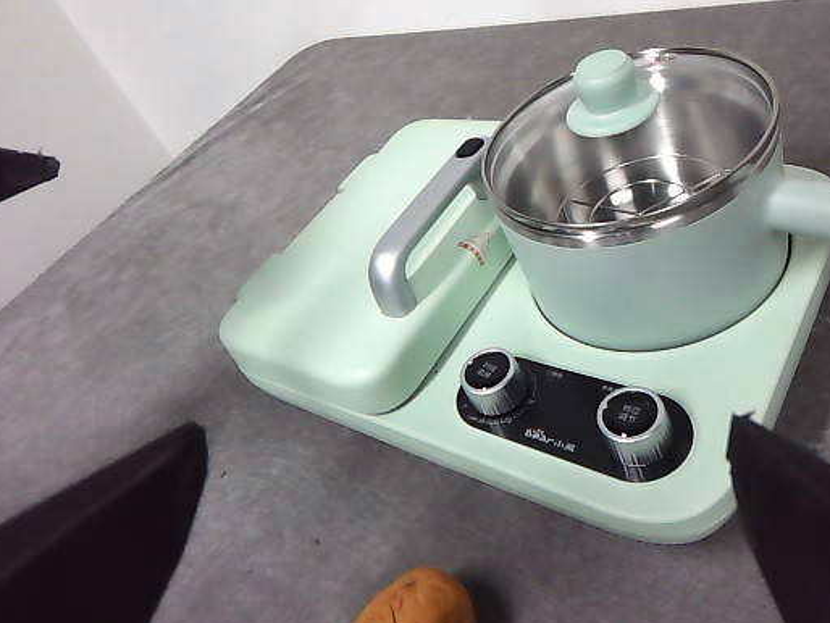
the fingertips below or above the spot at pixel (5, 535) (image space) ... above
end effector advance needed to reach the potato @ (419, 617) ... 156 millimetres
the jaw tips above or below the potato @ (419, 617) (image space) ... above
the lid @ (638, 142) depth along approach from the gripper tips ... 311 millimetres
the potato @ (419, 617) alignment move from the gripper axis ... 23 millimetres to the left / 205 millimetres down
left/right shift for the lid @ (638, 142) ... 98 millimetres to the right
